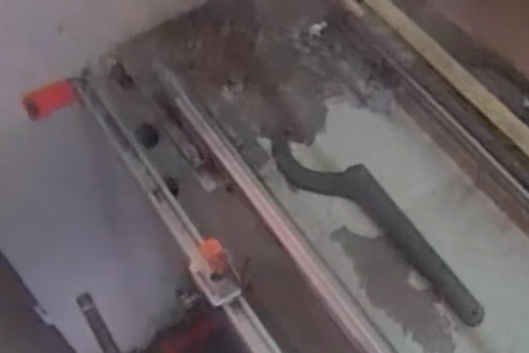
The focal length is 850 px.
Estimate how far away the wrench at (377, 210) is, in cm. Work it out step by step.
Opposite edges: (272, 140), (484, 310)
Real span parallel to the image plane ~ 29.3 cm
Span in pixels = sqrt((484 - 272)**2 + (310 - 140)**2) = 272 px
Distance = focal length * real span / span in pixels = 850 * 29.3 / 272 = 91.6 cm
